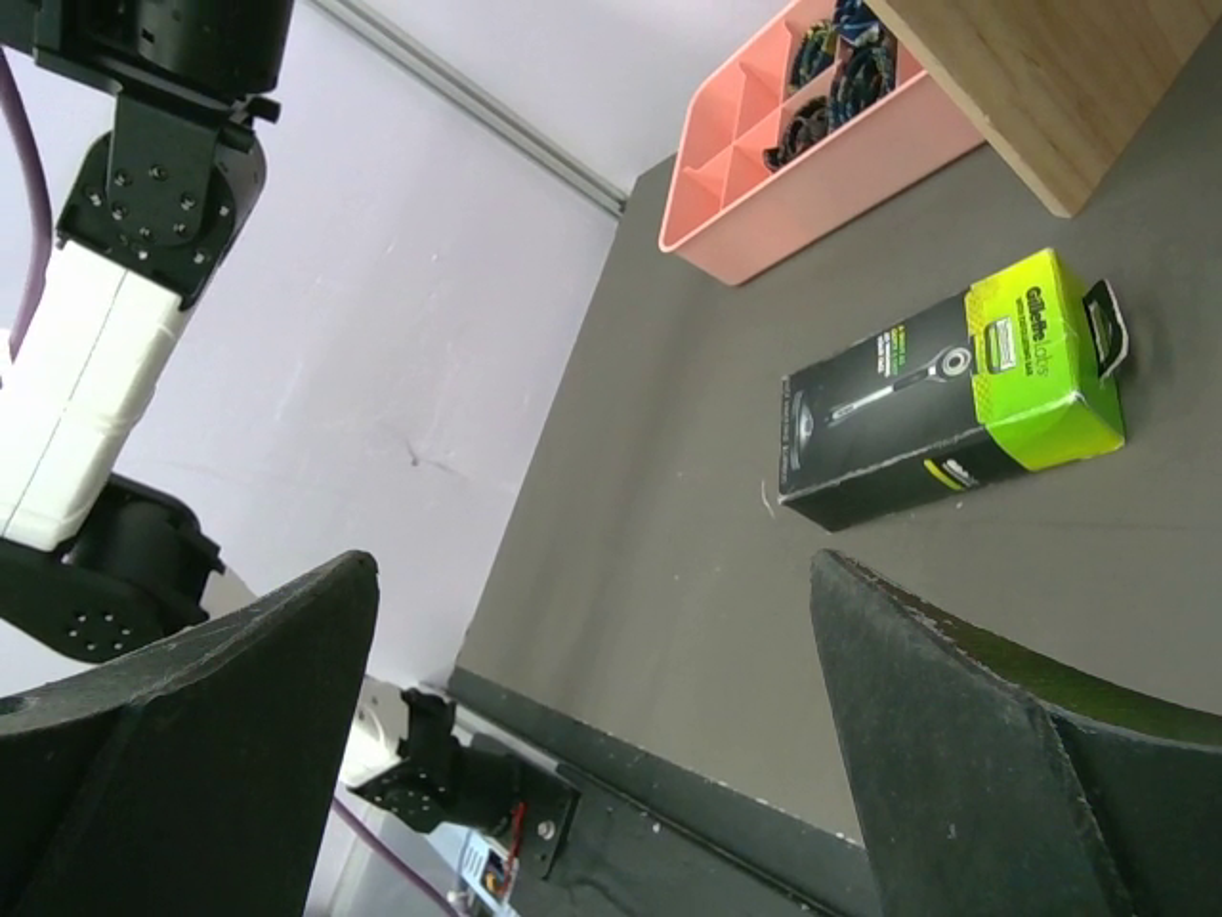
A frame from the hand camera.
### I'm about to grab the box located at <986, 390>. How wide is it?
0.107 m.

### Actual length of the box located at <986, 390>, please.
0.197 m.

